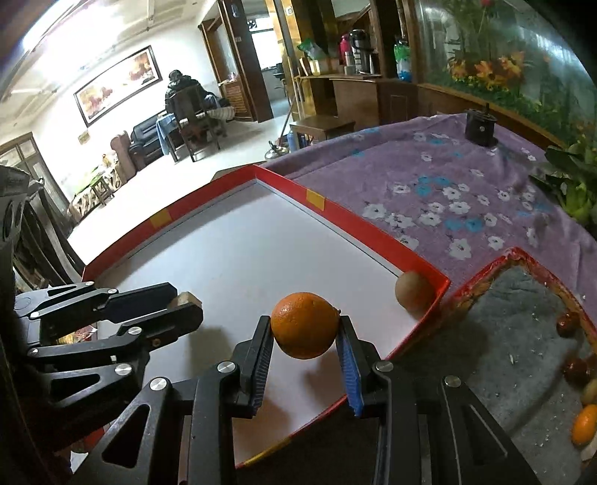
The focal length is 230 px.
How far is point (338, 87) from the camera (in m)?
1.237
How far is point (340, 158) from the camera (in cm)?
29.7
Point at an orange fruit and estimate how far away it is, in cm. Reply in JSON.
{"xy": [305, 322], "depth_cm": 10.0}
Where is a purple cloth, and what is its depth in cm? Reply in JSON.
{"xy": [457, 201], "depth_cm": 20.4}
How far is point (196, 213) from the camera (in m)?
0.255
